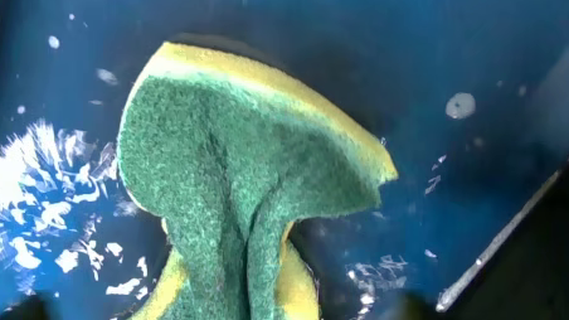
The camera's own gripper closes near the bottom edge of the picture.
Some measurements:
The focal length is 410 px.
> How far off is the green sponge from the fingertips in each gripper direction, in inches?
Right by 0.2 inches, up by 1.3 inches and forward by 0.5 inches.
